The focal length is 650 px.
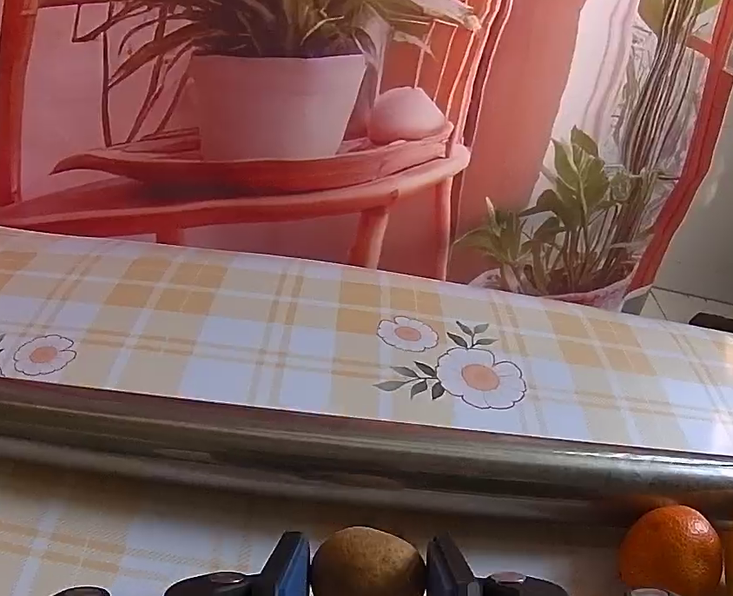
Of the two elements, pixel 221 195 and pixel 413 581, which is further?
pixel 221 195

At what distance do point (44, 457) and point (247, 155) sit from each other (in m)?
0.333

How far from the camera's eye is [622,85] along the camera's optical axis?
2.256ft

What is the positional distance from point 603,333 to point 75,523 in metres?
0.259

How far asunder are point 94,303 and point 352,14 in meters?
0.302

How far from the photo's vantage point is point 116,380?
23.5 centimetres

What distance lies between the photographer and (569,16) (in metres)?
0.587

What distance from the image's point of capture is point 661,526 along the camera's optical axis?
0.564ft

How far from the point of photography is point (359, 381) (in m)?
0.256

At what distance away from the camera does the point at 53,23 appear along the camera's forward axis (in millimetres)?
350

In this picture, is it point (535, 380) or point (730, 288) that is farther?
point (730, 288)

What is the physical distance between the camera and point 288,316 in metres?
0.288

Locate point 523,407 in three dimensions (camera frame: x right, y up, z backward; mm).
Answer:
(64, -44, -256)

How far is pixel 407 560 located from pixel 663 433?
17.0 cm

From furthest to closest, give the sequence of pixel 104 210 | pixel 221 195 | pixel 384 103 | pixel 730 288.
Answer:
pixel 730 288, pixel 384 103, pixel 221 195, pixel 104 210

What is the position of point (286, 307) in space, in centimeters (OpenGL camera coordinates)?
(-3.6, -0.4, -29.4)

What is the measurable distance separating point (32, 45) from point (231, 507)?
32.4 centimetres

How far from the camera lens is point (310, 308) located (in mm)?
297

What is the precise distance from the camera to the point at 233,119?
1.502 ft

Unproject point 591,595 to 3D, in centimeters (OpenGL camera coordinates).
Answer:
(7.2, -9.2, -18.0)

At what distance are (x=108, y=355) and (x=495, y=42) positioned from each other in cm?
46.2

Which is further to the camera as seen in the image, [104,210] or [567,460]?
[104,210]

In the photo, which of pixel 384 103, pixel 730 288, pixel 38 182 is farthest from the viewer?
pixel 730 288
